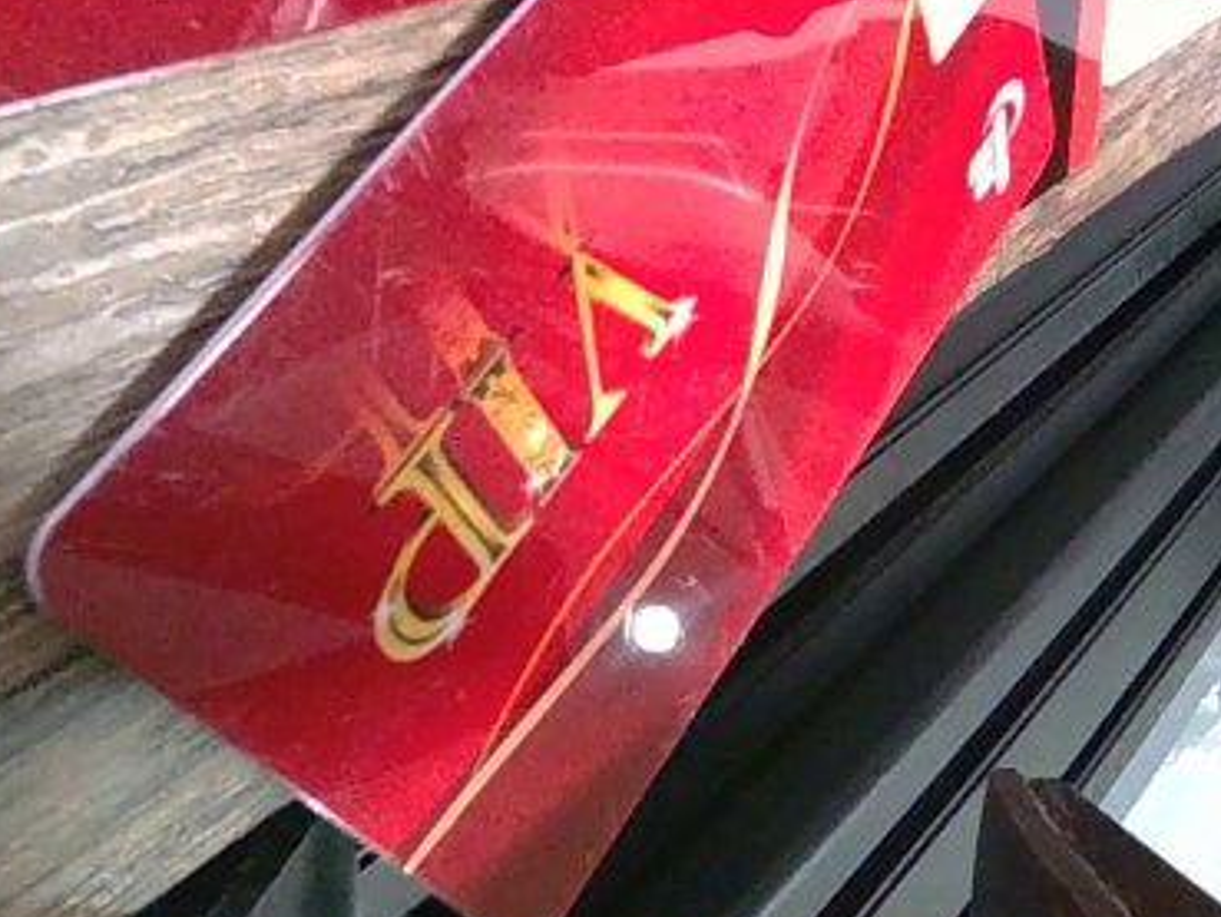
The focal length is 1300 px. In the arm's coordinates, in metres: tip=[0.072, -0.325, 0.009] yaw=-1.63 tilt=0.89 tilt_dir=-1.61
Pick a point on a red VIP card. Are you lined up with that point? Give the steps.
Red VIP card: pixel (471, 501)
Where the gripper would land if it went straight down: (627, 838)
Gap right in the picture ≈ -0.012 m
Gap up in the picture ≈ 0.034 m
Picture right, in the arm's axes = (cos(yaw), sin(yaw)) = (cos(-1.63), sin(-1.63)) = (-0.059, -0.998)
Picture up, in the arm's axes = (-sin(yaw), cos(yaw)) = (0.998, -0.059)
Move = gap right × picture right + gap up × picture up = -0.012 × (-0.059, -0.998) + 0.034 × (0.998, -0.059) = (0.035, 0.010) m
Goal = tip + move = (0.072, -0.325) + (0.035, 0.010) = (0.107, -0.315) m
Distance to move = √(0.035² + 0.010²) = 0.036 m
Lined up (within 0.02 m)? 0.036 ≥ 0.02, so no
